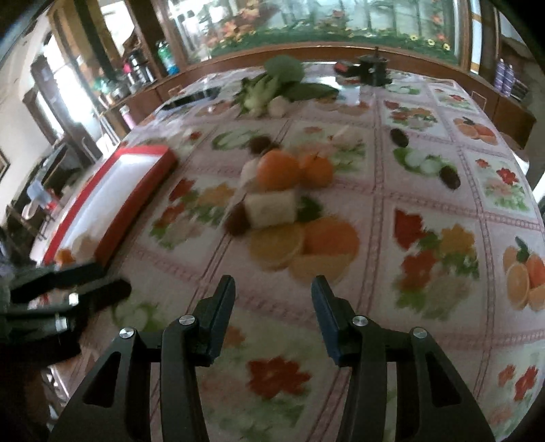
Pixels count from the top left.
1. Could you estimate how far pixel (253, 367) is from the camera? (in centimetres) No need to be exact.
Its depth is about 12 cm.
2. Is pixel (327, 114) less than 20 cm away from where the picture was taken?
No.
3. From this vantage point, how far off is pixel (223, 57)? (in centimetres) No need to be exact.
Its depth is about 96 cm.
4. Depth estimate for pixel (211, 85), please. (in centimetres) No need to be exact.
47 cm or so.
5. What distance separates pixel (249, 140) from the camera? (in centimetres) No need to be exact.
Maybe 26 cm.
6. By how much does the camera's distance to pixel (357, 284) exceed its distance to pixel (321, 359)? (in centimetres) No need to be exact.
2 cm behind.
